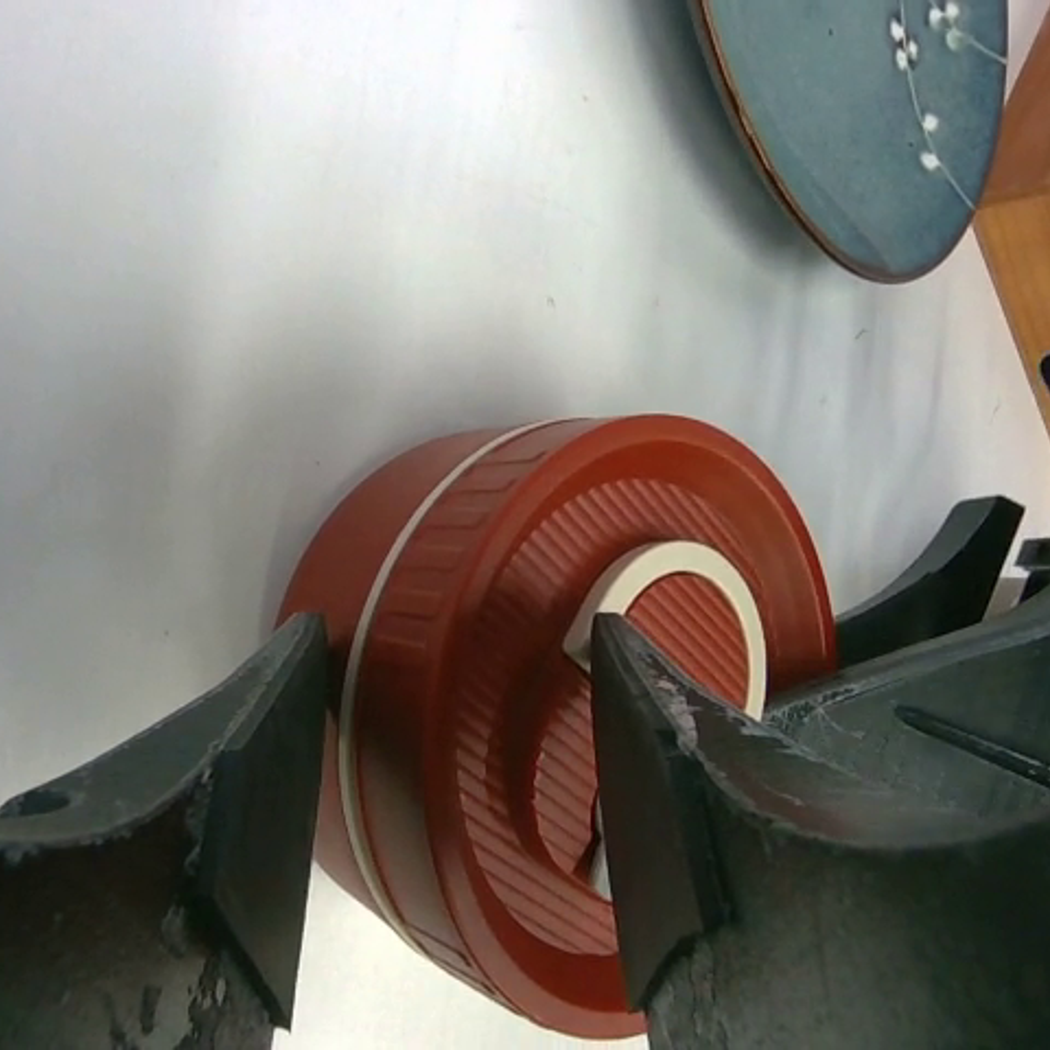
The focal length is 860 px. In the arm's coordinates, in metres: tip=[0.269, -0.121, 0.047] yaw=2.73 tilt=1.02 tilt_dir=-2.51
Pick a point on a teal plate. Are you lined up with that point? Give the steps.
Teal plate: at (865, 103)
Spot straight below the gripper: (458, 633)
Offset right in the picture ≈ 0.217 m
Offset up in the picture ≈ 0.160 m
Picture right, in the arm's axes = (cos(yaw), sin(yaw)) = (cos(2.73), sin(2.73)) = (-0.916, 0.400)
Picture up, in the arm's axes = (-sin(yaw), cos(yaw)) = (-0.400, -0.916)
Move = offset right × picture right + offset up × picture up = 0.217 × (-0.916, 0.400) + 0.160 × (-0.400, -0.916) = (-0.263, -0.060) m
Goal = tip + move = (0.269, -0.121) + (-0.263, -0.060) = (0.006, -0.181) m
Length of the move = √((-0.263)² + (-0.060)²) = 0.270 m
Lined up (within 0.02 m)? 0.270 ≥ 0.02, so no
